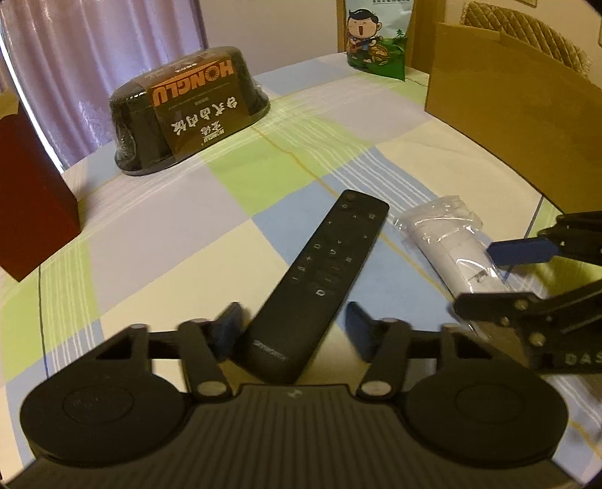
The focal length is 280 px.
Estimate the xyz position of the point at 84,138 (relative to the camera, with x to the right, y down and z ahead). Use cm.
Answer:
(-91.2, -44.2, 90.1)

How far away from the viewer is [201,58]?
0.835ft

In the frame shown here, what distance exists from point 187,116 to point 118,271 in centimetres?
17.0

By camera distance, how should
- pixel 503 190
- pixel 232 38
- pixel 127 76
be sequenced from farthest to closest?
pixel 127 76, pixel 232 38, pixel 503 190

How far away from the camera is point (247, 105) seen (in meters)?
0.297

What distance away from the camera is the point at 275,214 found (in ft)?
0.719

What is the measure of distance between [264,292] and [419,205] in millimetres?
135

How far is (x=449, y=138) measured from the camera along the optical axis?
0.278 m

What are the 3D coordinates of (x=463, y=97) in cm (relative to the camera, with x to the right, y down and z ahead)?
(19.8, -16.8, 25.4)

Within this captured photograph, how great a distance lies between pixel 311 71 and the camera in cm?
42.3

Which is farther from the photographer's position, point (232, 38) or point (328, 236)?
point (232, 38)

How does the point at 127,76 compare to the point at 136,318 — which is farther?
the point at 127,76

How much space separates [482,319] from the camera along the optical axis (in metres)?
0.127

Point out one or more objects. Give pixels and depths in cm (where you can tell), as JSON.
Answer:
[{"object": "green snack bag", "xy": [376, 41], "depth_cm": 34.8}, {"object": "black remote", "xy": [316, 278], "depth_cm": 16.5}, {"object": "tall cardboard box", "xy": [508, 113], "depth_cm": 21.1}, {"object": "dark red box", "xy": [34, 207]}, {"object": "checked tablecloth", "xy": [169, 233], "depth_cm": 21.5}]

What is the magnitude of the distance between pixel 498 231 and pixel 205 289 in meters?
0.238

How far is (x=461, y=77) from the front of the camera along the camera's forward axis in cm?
24.0

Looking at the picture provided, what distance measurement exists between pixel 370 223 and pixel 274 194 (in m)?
0.086

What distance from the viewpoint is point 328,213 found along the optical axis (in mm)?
201
